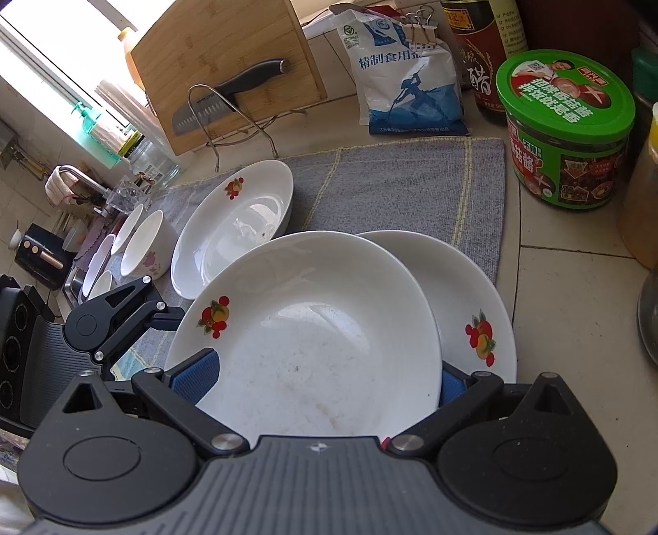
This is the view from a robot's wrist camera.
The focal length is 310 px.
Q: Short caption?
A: Gripper over dishes on a kitchen counter
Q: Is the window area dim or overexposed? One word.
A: Overexposed
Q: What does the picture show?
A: A black gripper reaches around white, fruit-decorated dishes on a grey towel, with a cutting board, a knife and food containers behind them on a tiled counter.
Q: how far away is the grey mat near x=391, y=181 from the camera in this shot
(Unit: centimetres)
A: 25.7 cm.
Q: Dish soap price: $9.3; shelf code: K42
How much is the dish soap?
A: The dish soap costs $9.3.
